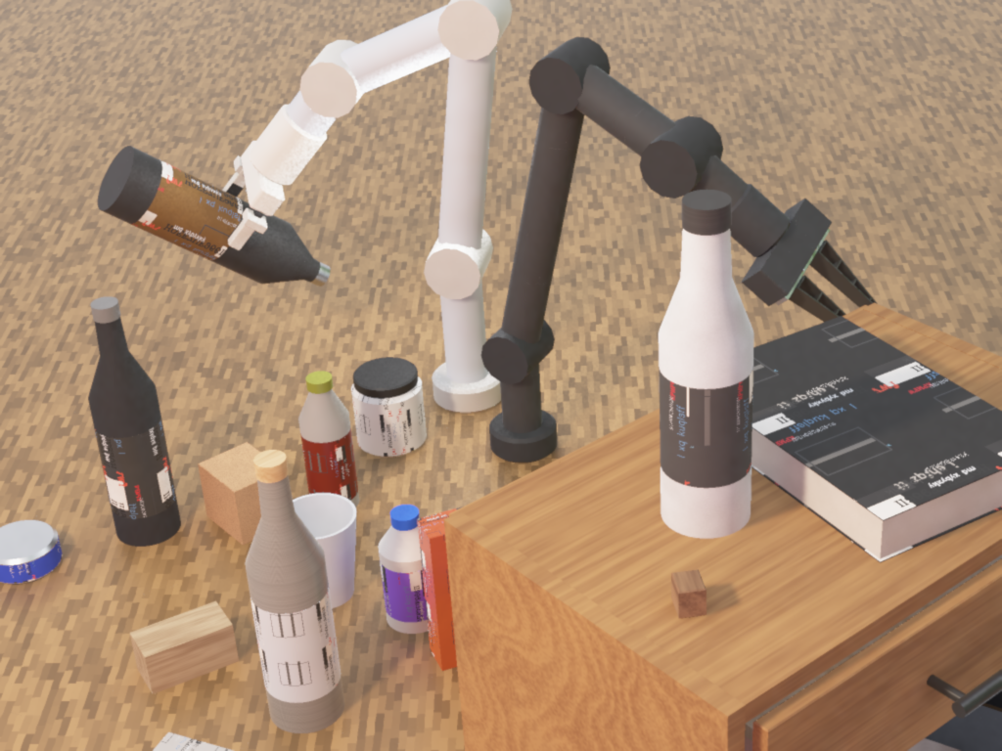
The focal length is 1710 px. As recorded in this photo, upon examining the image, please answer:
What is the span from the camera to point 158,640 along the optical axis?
5.758 ft

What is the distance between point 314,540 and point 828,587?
2.204ft

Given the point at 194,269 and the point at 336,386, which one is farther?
the point at 194,269

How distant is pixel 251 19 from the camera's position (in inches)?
143.36

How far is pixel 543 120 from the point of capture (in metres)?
1.853

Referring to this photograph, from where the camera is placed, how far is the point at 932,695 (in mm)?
1100

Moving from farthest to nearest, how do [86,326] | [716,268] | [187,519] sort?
[86,326]
[187,519]
[716,268]

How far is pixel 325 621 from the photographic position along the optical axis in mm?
1646

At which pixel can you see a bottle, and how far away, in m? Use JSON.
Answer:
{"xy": [292, 608], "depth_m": 1.614}

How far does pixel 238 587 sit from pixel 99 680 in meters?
0.195

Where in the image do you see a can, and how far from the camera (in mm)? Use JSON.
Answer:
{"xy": [27, 552], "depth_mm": 1928}

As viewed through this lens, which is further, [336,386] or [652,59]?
[652,59]

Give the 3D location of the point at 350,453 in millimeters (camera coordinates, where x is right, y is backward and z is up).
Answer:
(-175, -1992, -91)

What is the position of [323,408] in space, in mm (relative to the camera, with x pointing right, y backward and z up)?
(-203, -1952, -38)

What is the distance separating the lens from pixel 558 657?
1105 mm

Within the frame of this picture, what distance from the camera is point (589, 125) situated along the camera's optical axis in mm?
3016

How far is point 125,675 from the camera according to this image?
1.785m

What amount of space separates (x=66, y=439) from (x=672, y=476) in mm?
1278

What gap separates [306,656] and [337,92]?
0.725m
